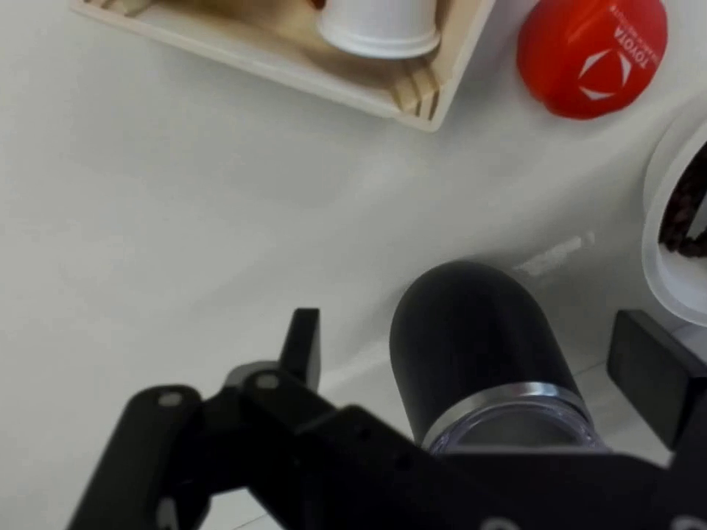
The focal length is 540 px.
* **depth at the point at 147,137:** 261 mm
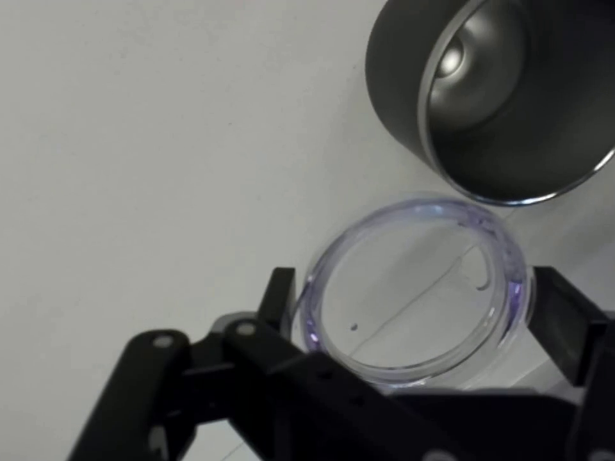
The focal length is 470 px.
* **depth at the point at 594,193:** 299 mm
